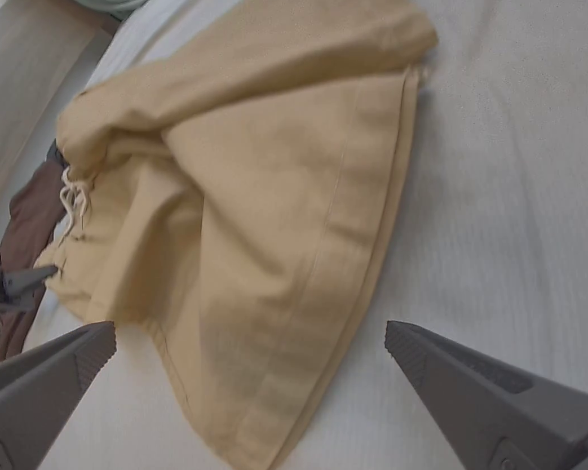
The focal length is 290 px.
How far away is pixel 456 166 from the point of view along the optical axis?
117mm

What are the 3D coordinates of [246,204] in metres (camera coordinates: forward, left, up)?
(0.125, 0.021, 0.013)

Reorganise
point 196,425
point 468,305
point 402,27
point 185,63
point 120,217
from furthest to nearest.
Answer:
point 120,217
point 185,63
point 196,425
point 402,27
point 468,305

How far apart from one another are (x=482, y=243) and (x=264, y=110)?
4.38 inches

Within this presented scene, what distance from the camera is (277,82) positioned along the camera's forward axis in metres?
0.150

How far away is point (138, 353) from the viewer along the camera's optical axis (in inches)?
7.68

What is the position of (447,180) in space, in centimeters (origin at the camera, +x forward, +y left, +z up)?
(11.8, -6.6, 2.1)

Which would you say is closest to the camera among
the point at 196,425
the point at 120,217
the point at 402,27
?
the point at 402,27

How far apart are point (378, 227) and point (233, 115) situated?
0.298 ft

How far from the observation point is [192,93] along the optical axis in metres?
0.172

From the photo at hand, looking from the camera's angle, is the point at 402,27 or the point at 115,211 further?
the point at 115,211

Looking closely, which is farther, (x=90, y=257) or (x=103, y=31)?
(x=103, y=31)

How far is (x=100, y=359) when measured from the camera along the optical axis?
8.0cm

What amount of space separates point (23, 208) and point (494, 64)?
2.267 feet

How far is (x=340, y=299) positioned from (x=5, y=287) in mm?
399

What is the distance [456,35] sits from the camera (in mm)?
128

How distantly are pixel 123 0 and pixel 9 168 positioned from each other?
0.816m

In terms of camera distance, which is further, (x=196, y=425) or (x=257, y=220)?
(x=196, y=425)

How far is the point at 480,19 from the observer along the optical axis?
4.77 inches

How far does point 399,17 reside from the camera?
0.123m

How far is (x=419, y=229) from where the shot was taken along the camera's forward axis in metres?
0.120

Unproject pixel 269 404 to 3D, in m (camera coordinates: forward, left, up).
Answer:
(0.123, 0.009, -0.075)

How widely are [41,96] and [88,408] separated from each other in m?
1.081
